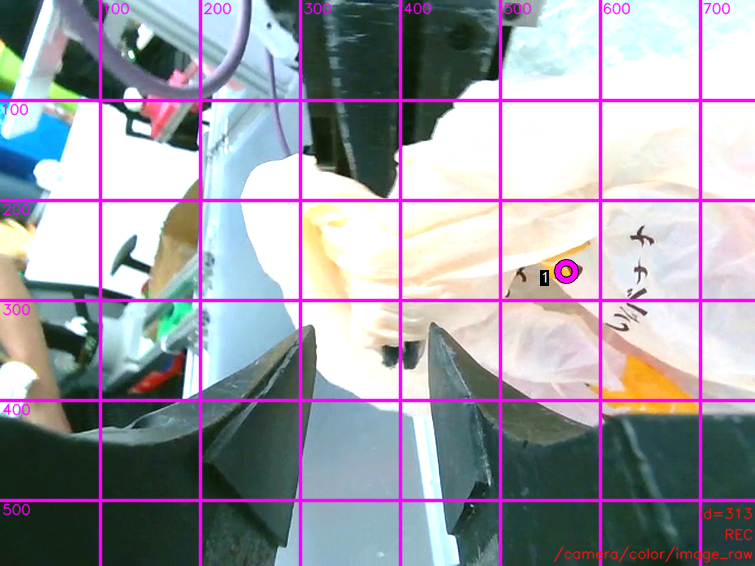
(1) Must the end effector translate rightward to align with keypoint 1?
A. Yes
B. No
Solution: A
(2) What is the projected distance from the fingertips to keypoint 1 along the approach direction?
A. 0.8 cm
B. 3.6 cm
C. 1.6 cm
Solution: B
